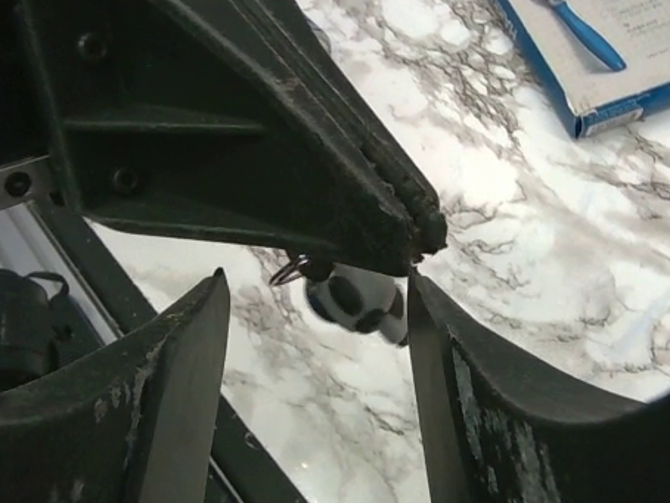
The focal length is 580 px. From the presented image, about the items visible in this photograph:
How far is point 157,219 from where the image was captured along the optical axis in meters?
0.131

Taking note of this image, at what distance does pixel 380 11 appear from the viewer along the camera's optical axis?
545 mm

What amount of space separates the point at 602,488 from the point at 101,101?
120 millimetres

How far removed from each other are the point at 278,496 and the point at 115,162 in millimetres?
301

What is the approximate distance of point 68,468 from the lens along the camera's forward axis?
0.212 feet

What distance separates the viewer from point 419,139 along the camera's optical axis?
464mm

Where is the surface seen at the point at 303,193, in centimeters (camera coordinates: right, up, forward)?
(-0.6, 1.1, 11.0)

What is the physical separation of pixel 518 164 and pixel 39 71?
1.201 ft

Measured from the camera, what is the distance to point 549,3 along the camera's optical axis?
44.1 centimetres

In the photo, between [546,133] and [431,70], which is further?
[431,70]

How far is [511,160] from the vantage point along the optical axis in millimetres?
429

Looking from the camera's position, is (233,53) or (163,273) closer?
(233,53)

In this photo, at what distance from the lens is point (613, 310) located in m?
0.360

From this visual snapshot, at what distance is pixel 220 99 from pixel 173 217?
3.2cm

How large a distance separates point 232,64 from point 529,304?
31.9 cm

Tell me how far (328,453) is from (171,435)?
0.294 metres

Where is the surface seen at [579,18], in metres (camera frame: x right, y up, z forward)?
(0.185, 0.177, 0.425)

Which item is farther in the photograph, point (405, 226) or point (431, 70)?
point (431, 70)

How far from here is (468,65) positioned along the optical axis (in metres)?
0.482

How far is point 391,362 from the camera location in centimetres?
39.1

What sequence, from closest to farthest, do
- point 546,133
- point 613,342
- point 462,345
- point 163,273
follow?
point 462,345 → point 613,342 → point 546,133 → point 163,273

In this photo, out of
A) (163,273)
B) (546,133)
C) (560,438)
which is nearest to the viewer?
(560,438)

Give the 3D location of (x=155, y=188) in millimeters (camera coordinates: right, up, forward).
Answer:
(-42, 15, 136)
